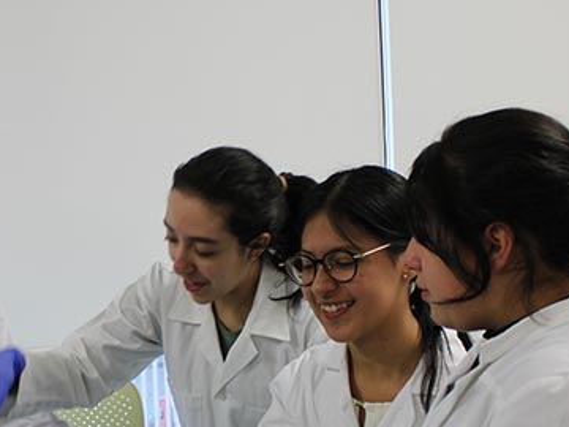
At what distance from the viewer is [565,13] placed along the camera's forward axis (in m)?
3.66

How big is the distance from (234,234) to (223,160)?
0.16 meters

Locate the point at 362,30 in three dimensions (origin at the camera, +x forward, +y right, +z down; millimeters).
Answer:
(3387, 244, -592)

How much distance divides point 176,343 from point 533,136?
1.25m

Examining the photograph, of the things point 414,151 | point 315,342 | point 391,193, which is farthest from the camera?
point 414,151

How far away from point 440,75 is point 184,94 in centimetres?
90

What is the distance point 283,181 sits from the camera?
7.39 feet

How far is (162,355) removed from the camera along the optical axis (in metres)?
2.58

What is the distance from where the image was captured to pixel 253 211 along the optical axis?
211 cm

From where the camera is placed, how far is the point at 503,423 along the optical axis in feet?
3.92

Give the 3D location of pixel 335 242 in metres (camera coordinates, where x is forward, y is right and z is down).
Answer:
(1.81, 0.09, 0.05)

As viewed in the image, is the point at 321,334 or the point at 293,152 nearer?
the point at 321,334

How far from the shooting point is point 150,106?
307cm

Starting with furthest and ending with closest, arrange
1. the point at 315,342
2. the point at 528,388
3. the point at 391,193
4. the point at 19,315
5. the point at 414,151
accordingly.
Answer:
1. the point at 414,151
2. the point at 19,315
3. the point at 315,342
4. the point at 391,193
5. the point at 528,388

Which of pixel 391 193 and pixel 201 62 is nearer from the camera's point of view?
pixel 391 193

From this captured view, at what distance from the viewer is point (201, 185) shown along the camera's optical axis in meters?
2.11

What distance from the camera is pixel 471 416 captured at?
131 cm

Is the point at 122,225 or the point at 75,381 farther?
the point at 122,225

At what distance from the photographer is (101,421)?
257 cm

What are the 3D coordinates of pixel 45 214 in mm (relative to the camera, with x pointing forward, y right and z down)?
(2930, -714, 0)

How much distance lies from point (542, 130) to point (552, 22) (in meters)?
2.50

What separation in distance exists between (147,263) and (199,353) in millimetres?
843

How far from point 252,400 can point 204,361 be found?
0.14 meters
